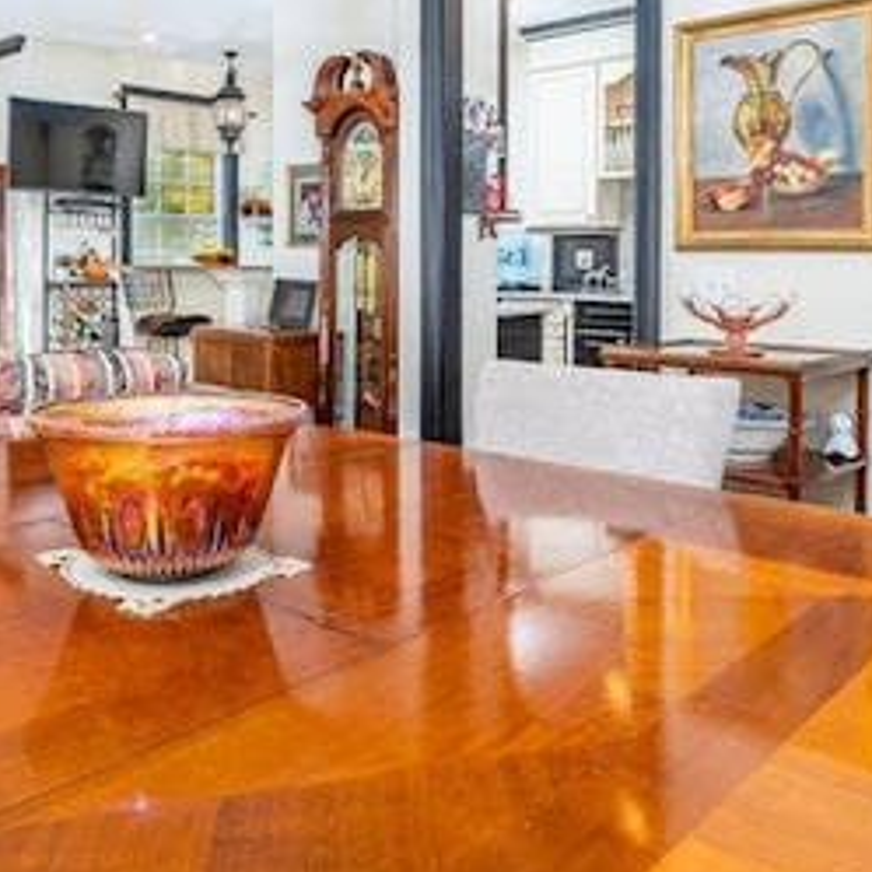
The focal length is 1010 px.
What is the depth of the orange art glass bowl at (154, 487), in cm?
98.9
